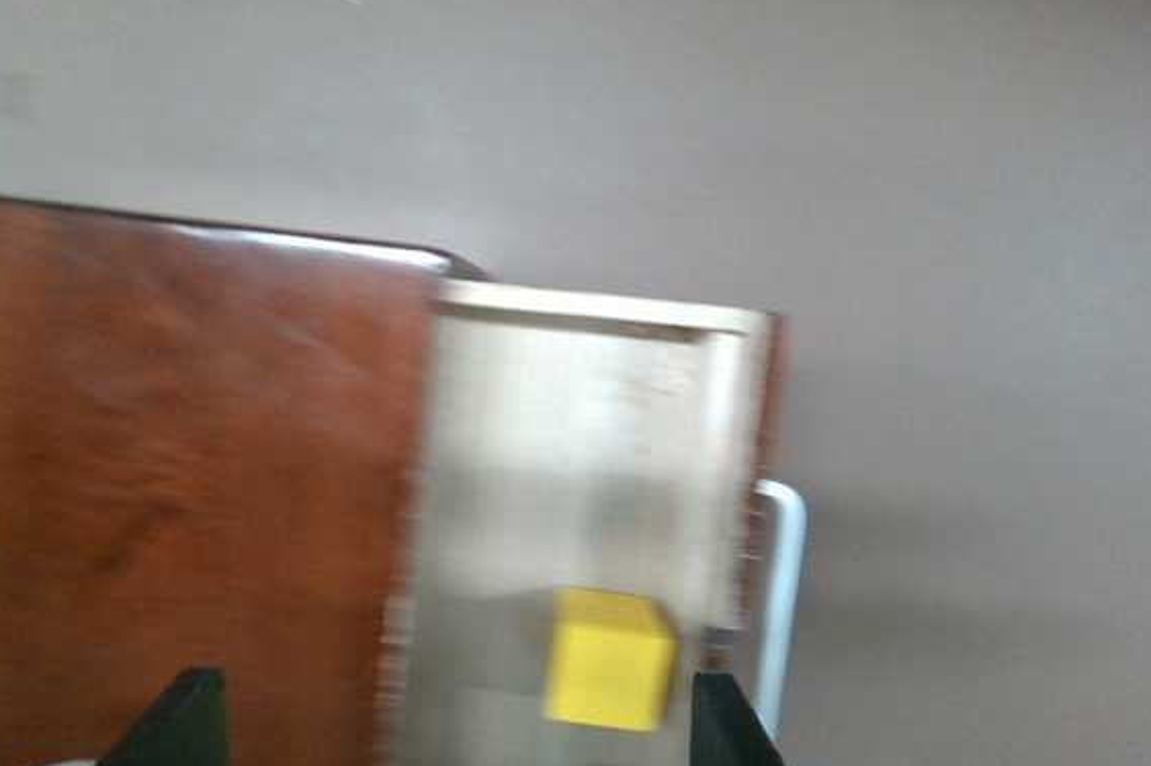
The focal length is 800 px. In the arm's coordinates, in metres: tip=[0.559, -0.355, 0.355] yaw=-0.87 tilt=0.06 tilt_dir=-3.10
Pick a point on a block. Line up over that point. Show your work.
Block: pixel (615, 646)
Where the gripper would land: (509, 444)
Error right in the picture ≈ 0.049 m
Error up in the picture ≈ -0.085 m
Picture right, in the arm's axes = (cos(yaw), sin(yaw)) = (cos(-0.87), sin(-0.87)) = (0.645, -0.764)
Picture up, in the arm's axes = (-sin(yaw), cos(yaw)) = (0.764, 0.645)
Move = error right × picture right + error up × picture up = 0.049 × (0.645, -0.764) + (-0.085) × (0.764, 0.645) = (-0.033, -0.092) m
Goal = tip + move = (0.559, -0.355) + (-0.033, -0.092) = (0.526, -0.447) m
Length of the move = √((-0.033)² + (-0.092)²) = 0.098 m
Lined up already (within 0.02 m)? 0.098 ≥ 0.02, so no
